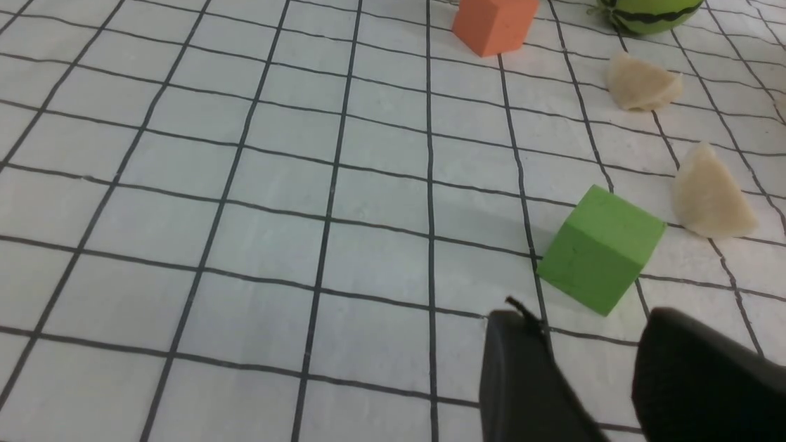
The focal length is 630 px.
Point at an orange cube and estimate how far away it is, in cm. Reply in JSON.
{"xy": [496, 7], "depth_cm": 37.8}
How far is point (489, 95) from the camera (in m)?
0.374
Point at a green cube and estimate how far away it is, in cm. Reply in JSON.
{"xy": [609, 235], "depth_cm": 25.6}
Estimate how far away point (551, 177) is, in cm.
33.1
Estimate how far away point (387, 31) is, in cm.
40.6
